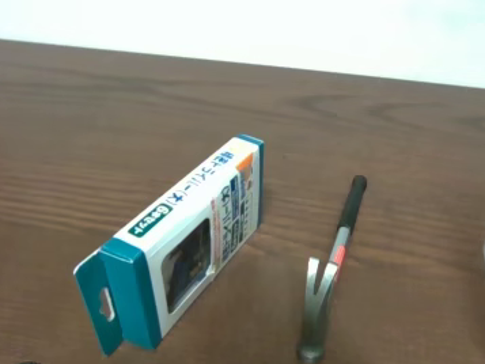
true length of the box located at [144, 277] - 14.6 cm
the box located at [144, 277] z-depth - 22.6 cm
